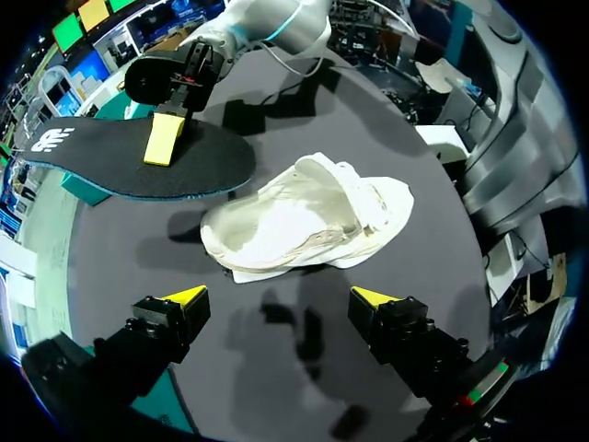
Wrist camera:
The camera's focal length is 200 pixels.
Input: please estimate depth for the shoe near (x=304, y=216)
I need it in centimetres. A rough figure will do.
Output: 24 centimetres
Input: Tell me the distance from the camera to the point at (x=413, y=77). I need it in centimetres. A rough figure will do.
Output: 169 centimetres
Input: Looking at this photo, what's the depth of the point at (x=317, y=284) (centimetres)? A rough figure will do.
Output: 26 centimetres
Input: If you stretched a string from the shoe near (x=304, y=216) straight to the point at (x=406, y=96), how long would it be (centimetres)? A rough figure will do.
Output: 212 centimetres
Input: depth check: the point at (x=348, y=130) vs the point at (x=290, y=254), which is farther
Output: the point at (x=348, y=130)
